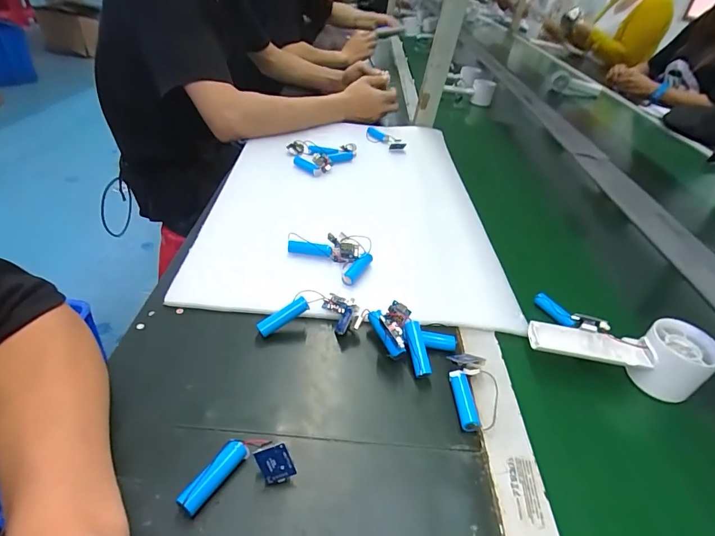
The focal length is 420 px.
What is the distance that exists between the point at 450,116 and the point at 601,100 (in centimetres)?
60.8

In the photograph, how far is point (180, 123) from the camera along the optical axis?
0.809 metres

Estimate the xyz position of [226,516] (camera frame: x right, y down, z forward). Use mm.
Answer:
(-83, 158, 267)

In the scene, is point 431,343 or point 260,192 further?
point 260,192

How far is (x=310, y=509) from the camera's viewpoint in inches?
10.77

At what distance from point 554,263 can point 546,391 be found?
171.9 centimetres

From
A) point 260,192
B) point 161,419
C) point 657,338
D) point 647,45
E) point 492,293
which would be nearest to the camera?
point 161,419

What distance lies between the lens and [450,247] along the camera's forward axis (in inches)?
39.86

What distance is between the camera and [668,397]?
39.1 centimetres

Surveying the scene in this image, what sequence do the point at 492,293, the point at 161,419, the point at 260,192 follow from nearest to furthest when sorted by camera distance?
the point at 161,419 → the point at 260,192 → the point at 492,293

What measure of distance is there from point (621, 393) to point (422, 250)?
0.644 metres

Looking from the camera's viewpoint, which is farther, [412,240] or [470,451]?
[412,240]

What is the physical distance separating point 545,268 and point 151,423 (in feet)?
6.718

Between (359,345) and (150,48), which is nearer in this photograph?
(359,345)

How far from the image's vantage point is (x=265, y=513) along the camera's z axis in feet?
0.881

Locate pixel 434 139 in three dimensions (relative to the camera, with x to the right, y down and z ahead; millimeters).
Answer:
(140, -233, 761)

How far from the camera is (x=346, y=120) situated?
2.840ft

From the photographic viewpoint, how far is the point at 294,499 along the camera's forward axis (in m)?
0.278

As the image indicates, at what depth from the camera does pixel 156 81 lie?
758mm

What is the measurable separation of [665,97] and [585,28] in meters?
0.960

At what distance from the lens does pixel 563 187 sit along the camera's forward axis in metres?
1.813

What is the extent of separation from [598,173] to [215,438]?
0.963 meters

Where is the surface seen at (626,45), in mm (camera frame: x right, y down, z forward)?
(1383, -1145, 2152)
